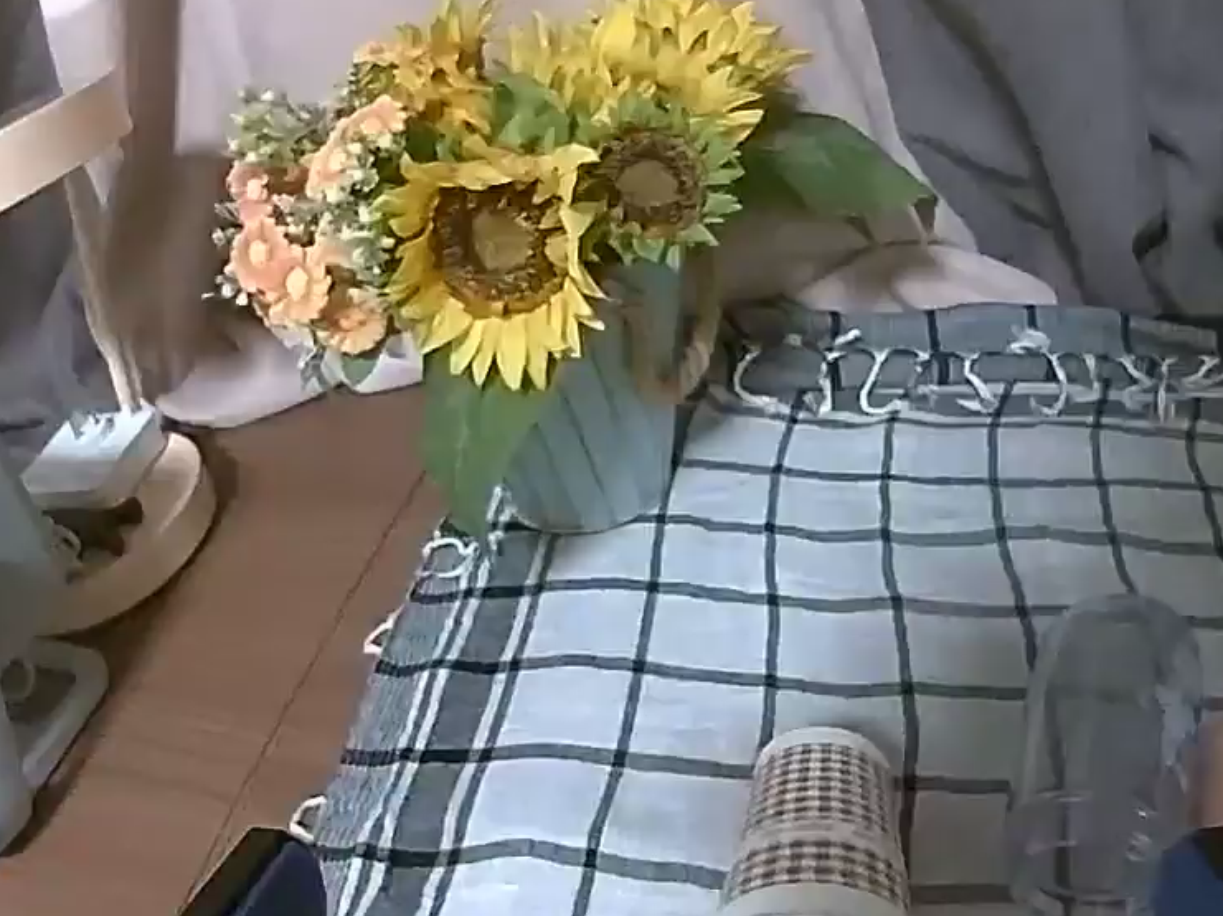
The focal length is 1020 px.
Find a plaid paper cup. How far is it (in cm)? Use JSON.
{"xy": [819, 880], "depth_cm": 30.0}
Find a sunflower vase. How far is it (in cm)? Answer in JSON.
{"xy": [586, 400], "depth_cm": 47.7}
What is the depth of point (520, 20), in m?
0.507
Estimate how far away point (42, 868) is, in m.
0.388
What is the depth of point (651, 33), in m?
0.419
